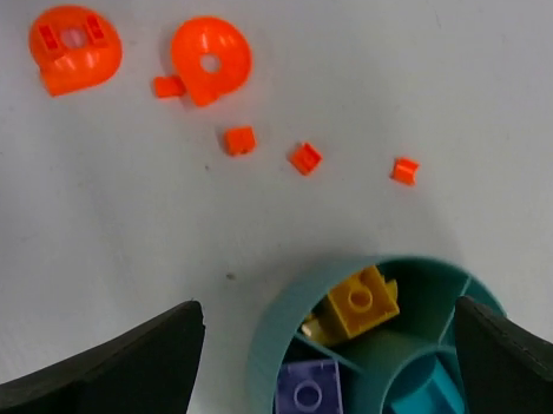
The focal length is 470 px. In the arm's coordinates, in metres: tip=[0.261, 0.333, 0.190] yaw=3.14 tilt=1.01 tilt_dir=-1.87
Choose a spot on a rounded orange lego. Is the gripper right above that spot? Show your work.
Rounded orange lego: at (76, 45)
Going straight down, the gripper lands at: (232, 297)
Error right in the image: about -0.090 m
Error up in the image: about 0.143 m
Image right, in the arm's axes = (cos(yaw), sin(yaw)) = (cos(3.14), sin(3.14)) = (-1.000, 0.002)
Image up, in the arm's axes = (-sin(yaw), cos(yaw)) = (-0.002, -1.000)
Move = error right * image right + error up * image up = -0.090 * (-1.000, 0.002) + 0.143 * (-0.002, -1.000) = (0.090, -0.143) m
New position = tip + move = (0.261, 0.333) + (0.090, -0.143) = (0.351, 0.190) m
Length of the move = sqrt(0.090^2 + (-0.143)^2) = 0.169 m
Lined up (within 0.02 m)? 0.169 >= 0.02, so no
